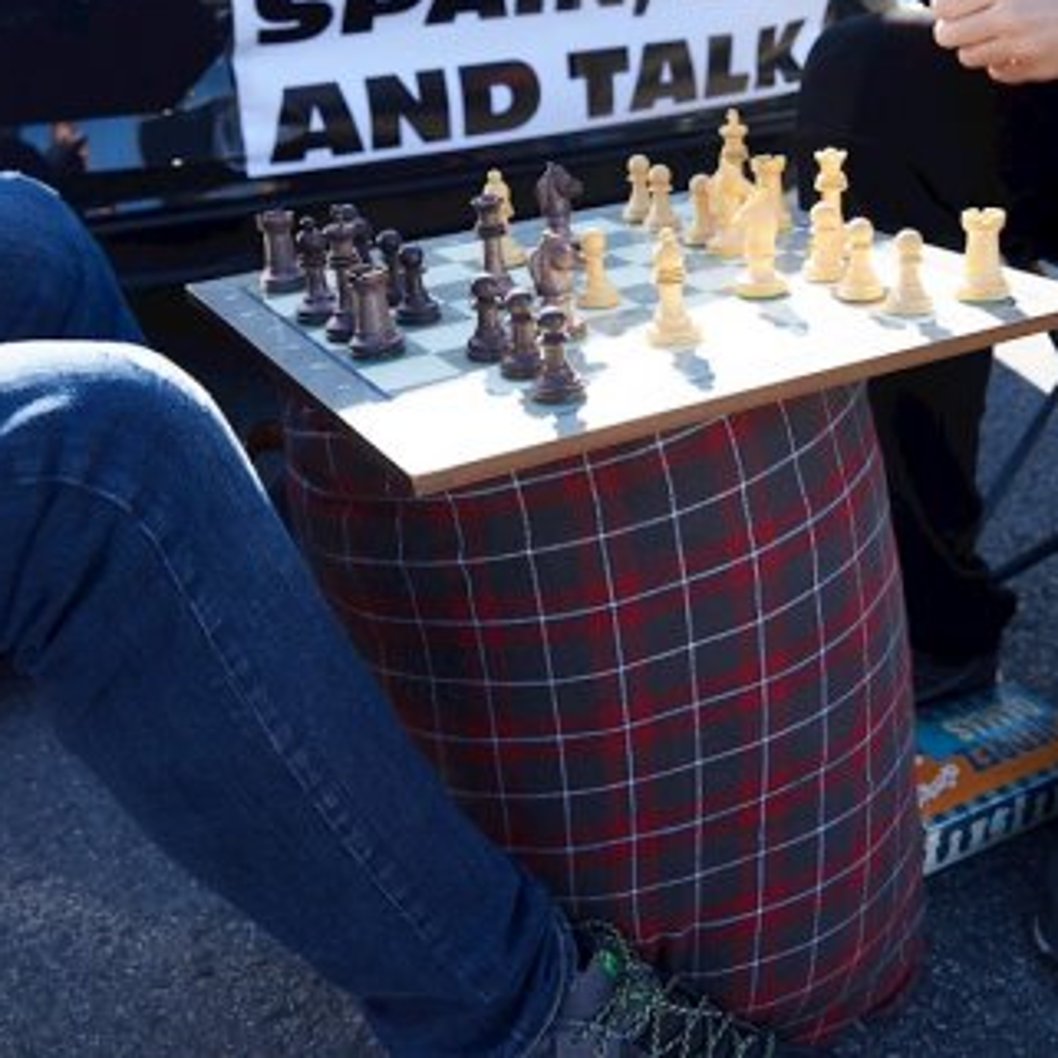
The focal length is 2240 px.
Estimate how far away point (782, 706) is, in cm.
121.6
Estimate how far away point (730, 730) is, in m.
1.208
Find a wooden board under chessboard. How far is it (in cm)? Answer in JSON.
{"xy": [617, 354], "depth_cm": 119.4}
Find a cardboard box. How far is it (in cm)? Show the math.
Pixel: (990, 769)
Opposite edges: (924, 871), (1053, 706)
Size in pixels = √((1053 − 924)² + (871 − 706)²) = 209 px
Actual size ≈ 14.0 cm
Depth = focal length × actual size / size in pixels = 2240 × 14.0 / 209 = 150.0 cm
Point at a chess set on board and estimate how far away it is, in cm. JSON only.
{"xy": [614, 311], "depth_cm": 128.1}
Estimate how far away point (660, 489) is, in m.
1.152
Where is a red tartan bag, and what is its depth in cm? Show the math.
Pixel: (660, 687)
Opposite edges: (304, 410), (917, 937)
Size in pixels = √((917 − 304)² + (937 − 410)²) = 808 px
Actual size ≈ 43.6 cm
Depth = focal length × actual size / size in pixels = 2240 × 43.6 / 808 = 120.9 cm
